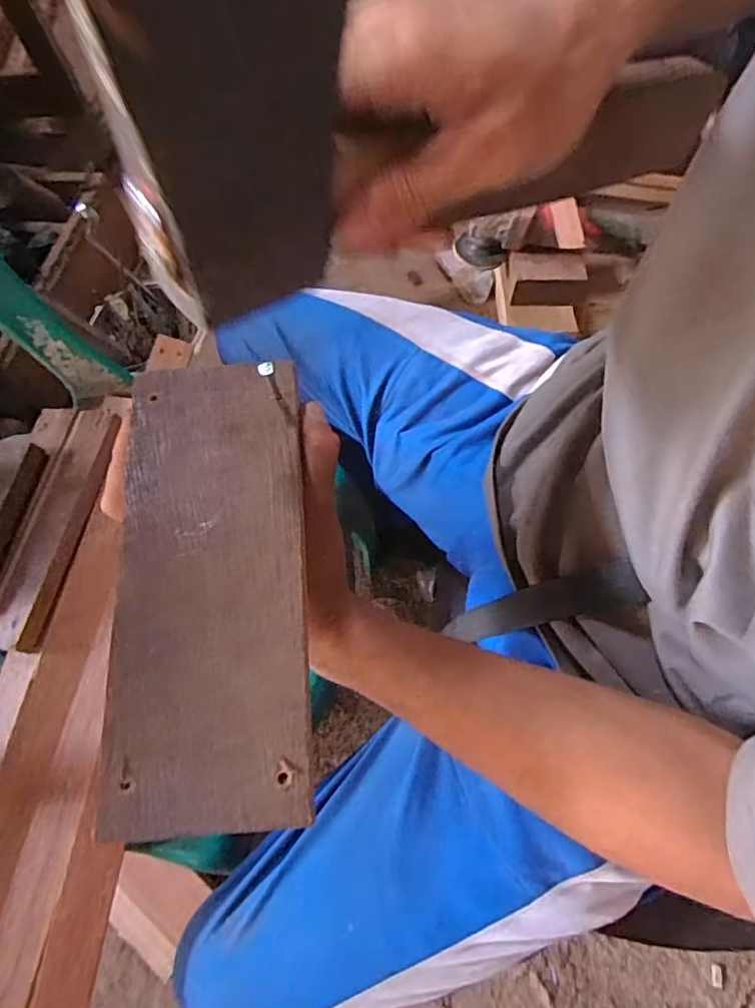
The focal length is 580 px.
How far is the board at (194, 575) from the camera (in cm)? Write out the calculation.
Edge pixels: (206, 366), (206, 836)
Actual span ≈ 20.7 cm
Span in pixels = 836 − 366 = 470 px
Distance from the camera = focal length × actual span ÷ span in pixels = 580 × 20.7 ÷ 470 = 25.5 cm
